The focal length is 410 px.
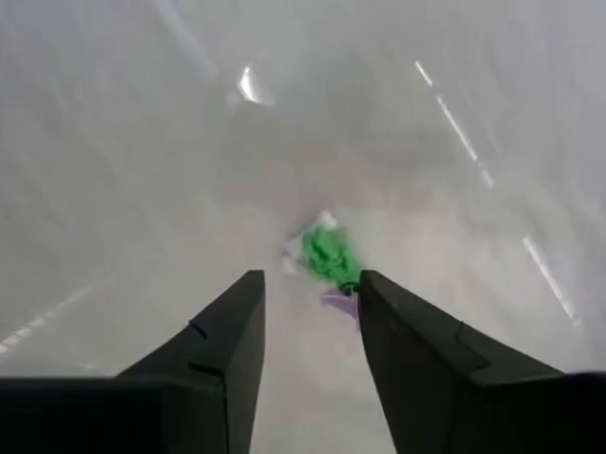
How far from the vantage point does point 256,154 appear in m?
0.169

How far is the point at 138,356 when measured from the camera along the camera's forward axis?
20.4cm

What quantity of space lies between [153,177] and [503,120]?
0.144m

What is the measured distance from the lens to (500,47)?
15.3 centimetres

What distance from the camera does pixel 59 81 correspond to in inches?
6.40

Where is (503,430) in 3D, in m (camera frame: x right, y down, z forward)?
(0.025, 0.026, 0.053)

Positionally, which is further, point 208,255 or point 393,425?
point 208,255

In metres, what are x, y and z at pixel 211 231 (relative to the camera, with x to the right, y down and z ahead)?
(-0.041, 0.002, 0.181)

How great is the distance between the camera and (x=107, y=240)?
18.5cm

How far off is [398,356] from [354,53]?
0.385 ft

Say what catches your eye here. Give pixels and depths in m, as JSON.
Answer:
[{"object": "green trinket", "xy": [323, 256], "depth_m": 0.173}]

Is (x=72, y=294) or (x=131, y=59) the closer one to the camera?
(x=131, y=59)

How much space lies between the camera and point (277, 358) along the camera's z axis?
0.200 metres

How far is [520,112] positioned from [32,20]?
19.5 cm

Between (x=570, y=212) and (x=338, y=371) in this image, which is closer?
(x=570, y=212)

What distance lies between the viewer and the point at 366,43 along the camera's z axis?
15.4 centimetres

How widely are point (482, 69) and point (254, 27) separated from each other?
0.088m

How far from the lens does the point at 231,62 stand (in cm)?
15.8
